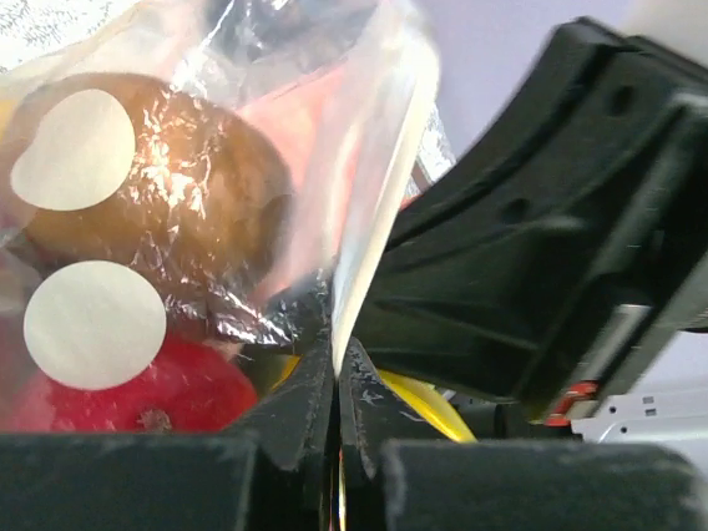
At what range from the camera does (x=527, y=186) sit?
0.139 meters

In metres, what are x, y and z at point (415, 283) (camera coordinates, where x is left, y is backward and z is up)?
(-0.017, -0.152, -0.005)

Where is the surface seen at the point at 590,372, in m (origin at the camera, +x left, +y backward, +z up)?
(-0.067, -0.151, -0.030)

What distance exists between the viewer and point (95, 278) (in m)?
0.141

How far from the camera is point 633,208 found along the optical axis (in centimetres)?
12.9

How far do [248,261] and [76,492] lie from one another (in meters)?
0.119

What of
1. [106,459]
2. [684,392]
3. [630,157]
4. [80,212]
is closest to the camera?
[106,459]

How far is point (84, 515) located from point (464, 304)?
13.7cm

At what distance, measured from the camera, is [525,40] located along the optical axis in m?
0.776

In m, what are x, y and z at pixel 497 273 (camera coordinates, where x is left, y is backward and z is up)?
(-0.041, -0.153, -0.002)

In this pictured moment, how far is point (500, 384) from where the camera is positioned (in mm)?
168

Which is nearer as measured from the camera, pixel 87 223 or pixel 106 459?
pixel 106 459

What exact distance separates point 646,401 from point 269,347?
0.429 m

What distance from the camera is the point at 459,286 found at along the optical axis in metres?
0.155

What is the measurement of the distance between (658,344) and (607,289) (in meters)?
0.023

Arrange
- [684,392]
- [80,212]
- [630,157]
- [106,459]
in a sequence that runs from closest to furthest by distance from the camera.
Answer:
[106,459] < [630,157] < [80,212] < [684,392]

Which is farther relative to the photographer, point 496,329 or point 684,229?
point 496,329

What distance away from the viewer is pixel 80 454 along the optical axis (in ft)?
0.107

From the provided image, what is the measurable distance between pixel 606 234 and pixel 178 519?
130 millimetres

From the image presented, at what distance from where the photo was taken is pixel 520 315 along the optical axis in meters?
0.160

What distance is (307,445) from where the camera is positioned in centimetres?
7.5
